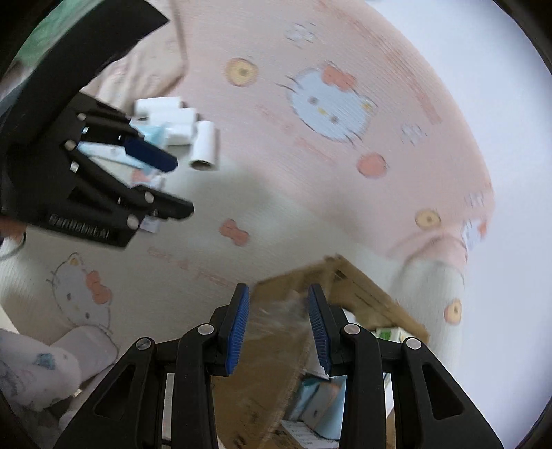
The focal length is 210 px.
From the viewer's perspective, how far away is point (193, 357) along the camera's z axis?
0.06m

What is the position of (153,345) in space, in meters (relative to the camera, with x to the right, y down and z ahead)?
(-0.053, 0.049, 0.071)

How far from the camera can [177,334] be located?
0.28m

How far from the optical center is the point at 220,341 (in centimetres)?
7.7

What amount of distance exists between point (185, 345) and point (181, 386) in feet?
0.07

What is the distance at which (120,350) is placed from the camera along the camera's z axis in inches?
8.26

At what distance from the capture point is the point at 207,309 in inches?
12.39

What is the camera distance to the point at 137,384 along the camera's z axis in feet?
0.16

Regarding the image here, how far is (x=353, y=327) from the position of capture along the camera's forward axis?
0.256 feet

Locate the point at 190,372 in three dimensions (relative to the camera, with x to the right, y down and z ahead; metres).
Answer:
(-0.029, 0.047, 0.055)

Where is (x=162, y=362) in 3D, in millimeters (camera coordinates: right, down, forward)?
(-45, 52, 64)

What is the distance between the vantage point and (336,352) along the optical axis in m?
0.07

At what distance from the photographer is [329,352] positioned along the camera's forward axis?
72 mm
